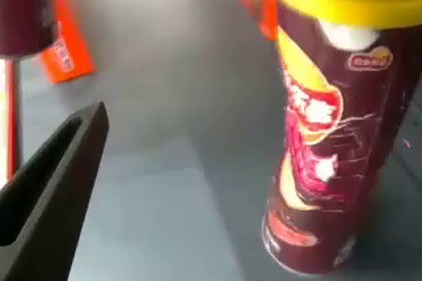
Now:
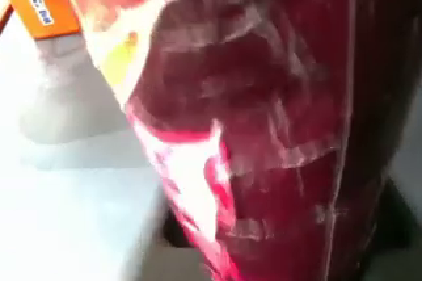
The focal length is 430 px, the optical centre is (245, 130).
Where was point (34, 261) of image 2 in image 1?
[142, 240]
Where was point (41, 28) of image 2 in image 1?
[62, 74]
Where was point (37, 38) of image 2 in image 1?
[58, 82]
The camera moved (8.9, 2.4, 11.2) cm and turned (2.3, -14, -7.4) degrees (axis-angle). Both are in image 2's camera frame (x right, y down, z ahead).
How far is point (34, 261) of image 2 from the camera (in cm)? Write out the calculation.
Match in image 1: (142, 240)
Lens distortion: small
Without the rotation = (142, 240) rotated by (-2.3, 14, 7.4) degrees = (234, 248)
Shift in x = 234 - 34 = 200 px
Pixels from centre = 234 - 245 = -11 px
Depth = (focal length × move right - pixels from centre × move ahead) / shift = (430 × 8.9 - (-11) × 11.2) / 200 = (3827 - (-123.2)) / 200 = 3950.2 / 200 = 19.8 cm
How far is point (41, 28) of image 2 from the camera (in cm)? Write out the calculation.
Match in image 1: (62, 74)
Lens distortion: small
Without the rotation = (62, 74) rotated by (-2.3, 14, 7.4) degrees = (184, 80)
Shift in x = 184 - 41 = 143 px
Pixels from centre = 184 - 245 = -61 px
Depth = (focal length × move right - pixels from centre × move ahead) / shift = (430 × 8.9 - (-61) × 11.2) / 143 = (3827 - (-683.2)) / 143 = 4510.2 / 143 = 31.5 cm
